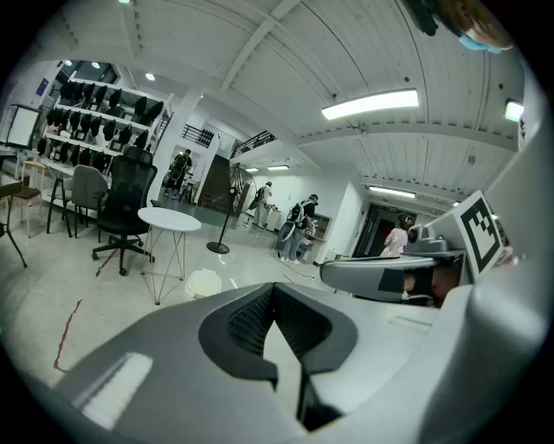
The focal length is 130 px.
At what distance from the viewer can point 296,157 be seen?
4107 mm

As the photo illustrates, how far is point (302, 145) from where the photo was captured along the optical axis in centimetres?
286.3

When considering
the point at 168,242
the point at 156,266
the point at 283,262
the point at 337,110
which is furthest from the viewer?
the point at 283,262

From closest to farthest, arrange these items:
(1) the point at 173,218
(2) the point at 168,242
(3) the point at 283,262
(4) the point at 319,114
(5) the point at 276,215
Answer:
(1) the point at 173,218 → (2) the point at 168,242 → (4) the point at 319,114 → (3) the point at 283,262 → (5) the point at 276,215

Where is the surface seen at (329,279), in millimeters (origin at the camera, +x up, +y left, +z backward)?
(-63, -57, -123)

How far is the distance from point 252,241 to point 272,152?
312.0 centimetres

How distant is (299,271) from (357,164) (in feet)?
10.246

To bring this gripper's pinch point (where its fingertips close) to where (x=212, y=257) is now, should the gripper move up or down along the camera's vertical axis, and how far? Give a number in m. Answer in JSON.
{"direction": "down", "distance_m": 0.521}

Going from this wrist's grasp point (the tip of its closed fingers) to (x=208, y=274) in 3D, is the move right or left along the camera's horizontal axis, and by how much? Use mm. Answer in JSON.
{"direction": "left", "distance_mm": 475}

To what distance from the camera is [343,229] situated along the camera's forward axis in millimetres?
3596

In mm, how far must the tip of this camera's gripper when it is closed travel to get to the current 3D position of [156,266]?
1657

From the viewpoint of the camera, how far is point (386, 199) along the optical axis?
3.577 meters

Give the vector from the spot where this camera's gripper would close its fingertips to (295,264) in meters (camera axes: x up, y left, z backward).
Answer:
(-0.969, -0.485, -2.781)

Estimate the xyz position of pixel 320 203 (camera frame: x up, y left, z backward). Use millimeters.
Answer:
(470, -1335, -3605)

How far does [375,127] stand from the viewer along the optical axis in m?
1.551

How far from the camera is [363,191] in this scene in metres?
4.046

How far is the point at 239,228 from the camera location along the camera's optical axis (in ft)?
10.075

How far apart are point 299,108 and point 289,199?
2.958 metres

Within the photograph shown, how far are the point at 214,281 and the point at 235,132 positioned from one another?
32.026 ft

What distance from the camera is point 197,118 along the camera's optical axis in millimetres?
5938

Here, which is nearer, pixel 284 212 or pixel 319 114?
pixel 319 114

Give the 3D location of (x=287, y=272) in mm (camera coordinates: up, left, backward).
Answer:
(-977, -251, -2292)

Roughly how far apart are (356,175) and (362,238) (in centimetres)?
299.7

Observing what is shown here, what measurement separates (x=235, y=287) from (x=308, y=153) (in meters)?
3.511

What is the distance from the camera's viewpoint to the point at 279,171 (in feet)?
17.963

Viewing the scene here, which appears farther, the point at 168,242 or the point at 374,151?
the point at 374,151

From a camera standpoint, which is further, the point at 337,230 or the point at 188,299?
the point at 337,230
